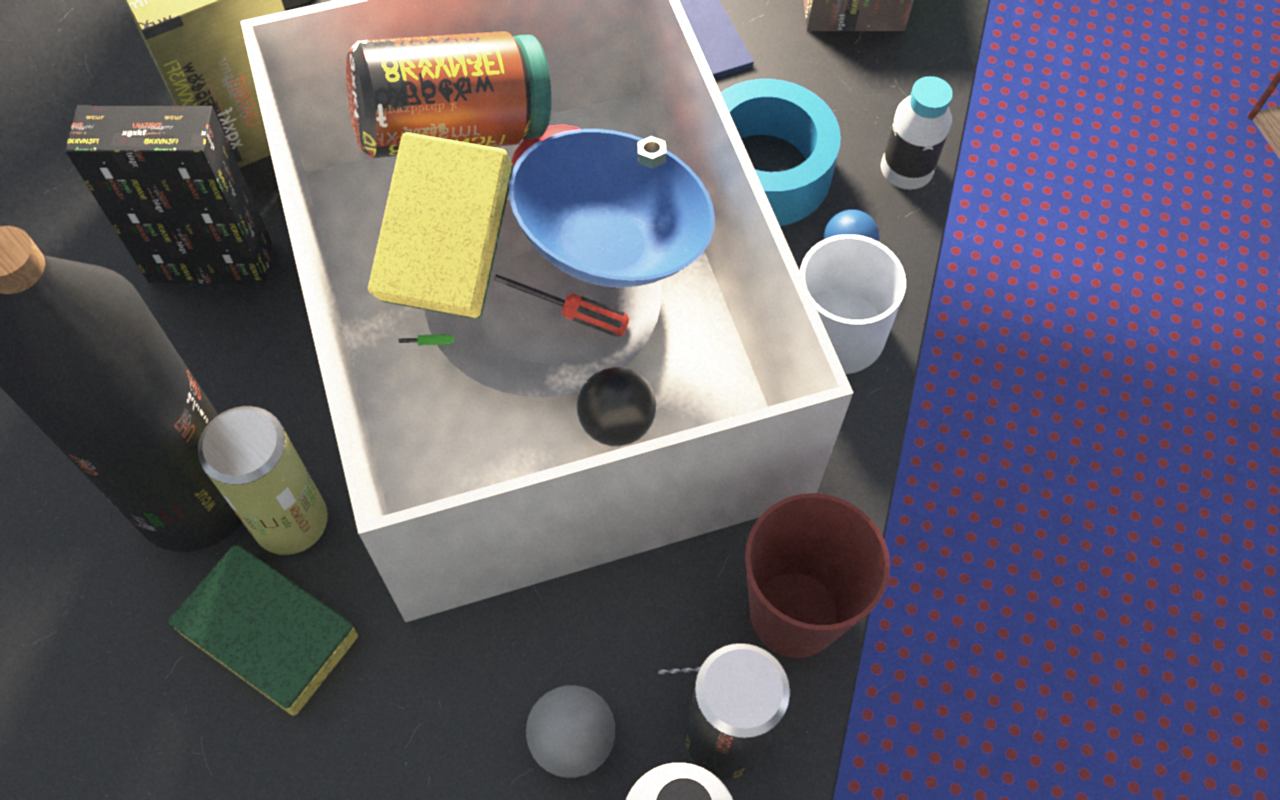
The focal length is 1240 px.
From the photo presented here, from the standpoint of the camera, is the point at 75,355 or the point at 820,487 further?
the point at 820,487

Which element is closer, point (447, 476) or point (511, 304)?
point (447, 476)

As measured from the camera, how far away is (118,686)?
2.717ft

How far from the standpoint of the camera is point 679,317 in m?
0.960

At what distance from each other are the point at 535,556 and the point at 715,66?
19.02 inches

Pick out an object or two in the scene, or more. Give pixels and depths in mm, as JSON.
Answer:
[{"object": "nut", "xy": [651, 147], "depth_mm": 890}, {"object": "mug", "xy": [854, 293], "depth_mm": 970}]

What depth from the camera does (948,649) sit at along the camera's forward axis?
1.682 meters

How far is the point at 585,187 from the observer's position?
0.901 meters

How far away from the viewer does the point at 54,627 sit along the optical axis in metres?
0.846

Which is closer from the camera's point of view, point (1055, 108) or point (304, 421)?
point (304, 421)

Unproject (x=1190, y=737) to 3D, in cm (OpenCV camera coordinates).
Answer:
(72.3, 44.3, 163.3)

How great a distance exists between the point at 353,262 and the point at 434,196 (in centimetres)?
18.8

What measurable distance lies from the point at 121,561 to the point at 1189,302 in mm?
1643

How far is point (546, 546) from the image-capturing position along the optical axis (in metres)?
0.808

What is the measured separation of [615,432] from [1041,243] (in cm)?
132.6

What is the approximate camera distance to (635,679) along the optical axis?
835 millimetres

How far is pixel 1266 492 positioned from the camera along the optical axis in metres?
1.793

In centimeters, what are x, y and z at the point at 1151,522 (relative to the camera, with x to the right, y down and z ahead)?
(72.9, 17.4, 177.0)
